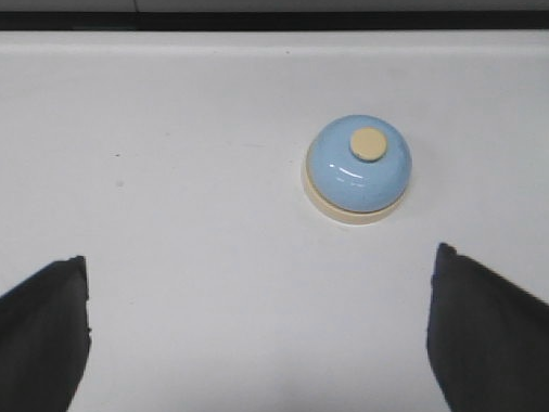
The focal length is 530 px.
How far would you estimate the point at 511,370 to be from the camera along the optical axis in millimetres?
84

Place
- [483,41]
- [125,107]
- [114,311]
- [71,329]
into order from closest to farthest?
[71,329], [114,311], [125,107], [483,41]

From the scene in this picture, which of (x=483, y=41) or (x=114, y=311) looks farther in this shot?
(x=483, y=41)

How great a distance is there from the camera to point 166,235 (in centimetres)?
30.6

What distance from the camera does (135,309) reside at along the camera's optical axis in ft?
0.952

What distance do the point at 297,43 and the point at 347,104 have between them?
0.193 ft

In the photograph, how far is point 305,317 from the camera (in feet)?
0.962

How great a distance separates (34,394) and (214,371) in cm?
20.4

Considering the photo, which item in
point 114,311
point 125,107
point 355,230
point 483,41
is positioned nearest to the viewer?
point 114,311

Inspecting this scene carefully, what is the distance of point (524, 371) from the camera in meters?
0.082

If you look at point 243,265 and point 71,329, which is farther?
point 243,265

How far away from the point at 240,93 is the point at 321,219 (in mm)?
101

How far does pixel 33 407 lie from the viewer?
8.4 centimetres

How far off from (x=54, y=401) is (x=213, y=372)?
0.196 meters

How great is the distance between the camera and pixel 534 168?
333mm

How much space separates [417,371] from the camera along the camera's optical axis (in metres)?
0.286

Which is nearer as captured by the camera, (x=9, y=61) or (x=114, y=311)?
(x=114, y=311)

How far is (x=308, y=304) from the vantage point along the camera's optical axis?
29.6 cm

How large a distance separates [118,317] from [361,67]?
0.221m

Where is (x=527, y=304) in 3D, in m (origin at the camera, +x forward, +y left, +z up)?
(0.087, -0.040, -0.015)

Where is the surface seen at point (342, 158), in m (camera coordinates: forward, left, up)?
(0.294, -0.037, 0.026)

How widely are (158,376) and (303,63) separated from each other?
0.708ft

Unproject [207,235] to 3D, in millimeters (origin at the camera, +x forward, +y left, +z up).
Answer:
(308, 39, -17)
